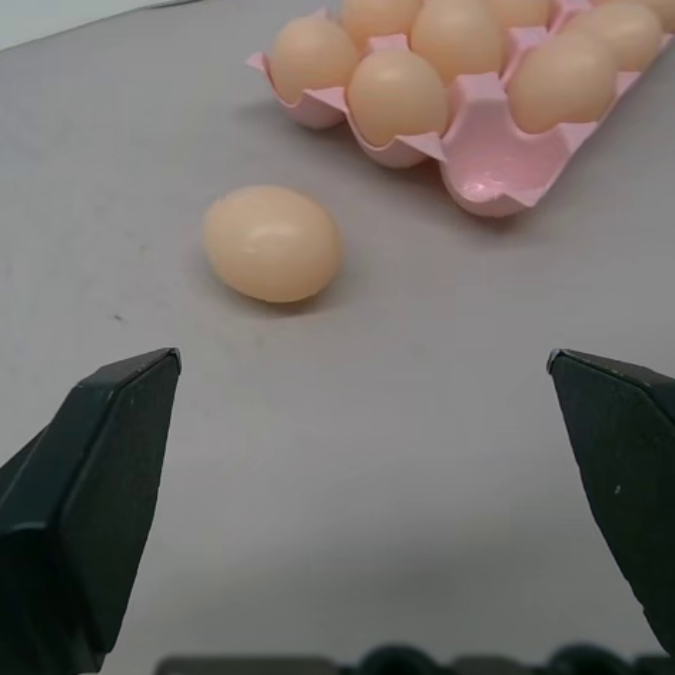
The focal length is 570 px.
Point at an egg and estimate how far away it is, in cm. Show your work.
Location: (272, 240)
Endpoints: (205, 244), (341, 244)
Span in the image = 341 - 205 = 136 px
Real span ≈ 4.5 cm
Distance = focal length × real span / span in the image = 570 × 4.5 / 136 = 18.9 cm
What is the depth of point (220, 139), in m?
0.252
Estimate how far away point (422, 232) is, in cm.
22.2
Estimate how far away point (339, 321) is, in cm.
19.6
